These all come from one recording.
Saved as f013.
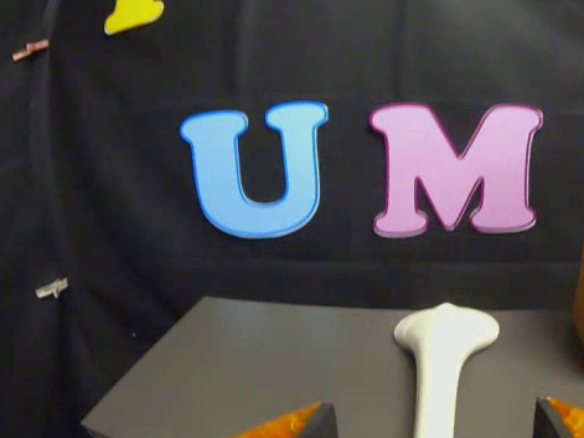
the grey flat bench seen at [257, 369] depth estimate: 44.6 cm.
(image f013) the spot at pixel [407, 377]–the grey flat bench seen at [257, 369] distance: 17.4 cm.
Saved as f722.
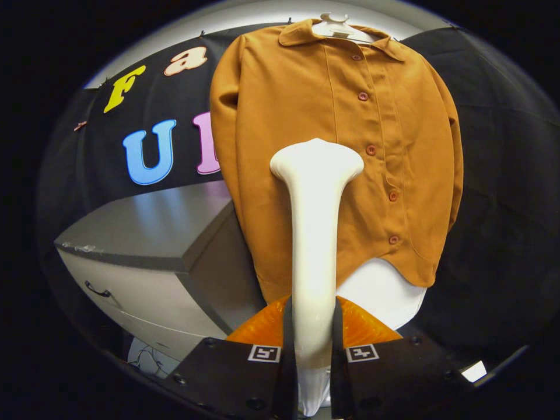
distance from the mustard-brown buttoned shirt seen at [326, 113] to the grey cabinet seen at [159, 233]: 26.6 cm.
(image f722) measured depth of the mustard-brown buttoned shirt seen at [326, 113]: 22.5 cm.
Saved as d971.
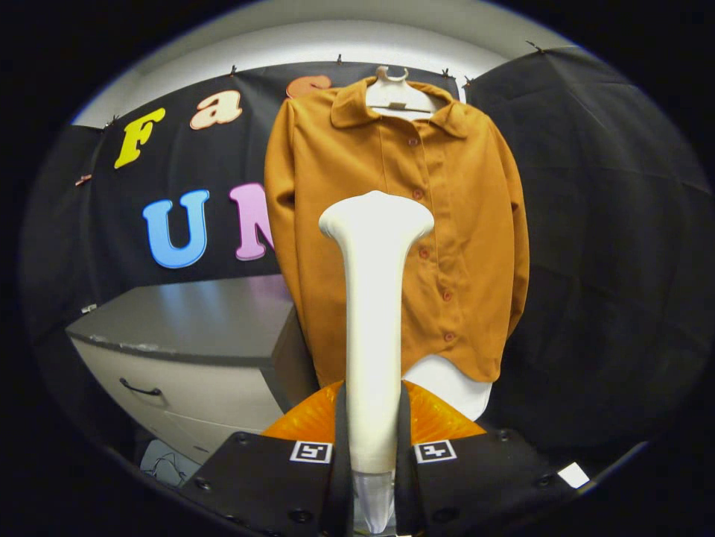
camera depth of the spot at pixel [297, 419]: 8.6 cm.
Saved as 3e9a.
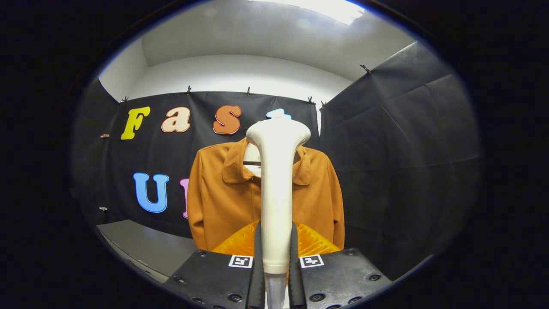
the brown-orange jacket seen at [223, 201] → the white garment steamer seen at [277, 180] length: 25.2 cm.
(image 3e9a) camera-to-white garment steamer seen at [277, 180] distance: 12.8 cm.
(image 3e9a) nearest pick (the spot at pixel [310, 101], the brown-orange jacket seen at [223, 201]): The brown-orange jacket seen at [223, 201].
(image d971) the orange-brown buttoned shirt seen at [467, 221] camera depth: 36.3 cm.
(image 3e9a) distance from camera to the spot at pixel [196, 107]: 83.9 cm.
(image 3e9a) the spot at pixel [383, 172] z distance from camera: 55.0 cm.
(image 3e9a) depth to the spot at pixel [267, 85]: 109.1 cm.
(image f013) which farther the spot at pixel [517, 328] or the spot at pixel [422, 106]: The spot at pixel [422, 106].
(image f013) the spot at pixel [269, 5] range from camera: 74.1 cm.
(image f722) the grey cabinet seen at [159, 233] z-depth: 17.6 cm.
